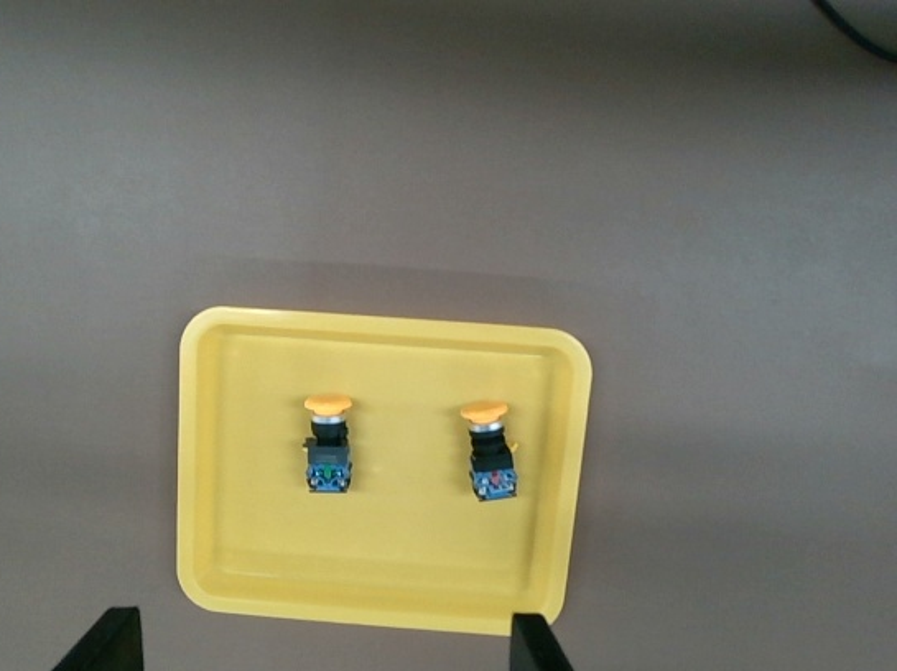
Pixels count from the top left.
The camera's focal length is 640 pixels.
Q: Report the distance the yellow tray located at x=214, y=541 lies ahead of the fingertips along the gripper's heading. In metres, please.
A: 0.401 m
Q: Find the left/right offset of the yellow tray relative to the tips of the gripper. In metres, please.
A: 0.129 m left
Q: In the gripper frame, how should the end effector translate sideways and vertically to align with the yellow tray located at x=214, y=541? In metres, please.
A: 0.129 m left / 0.118 m down
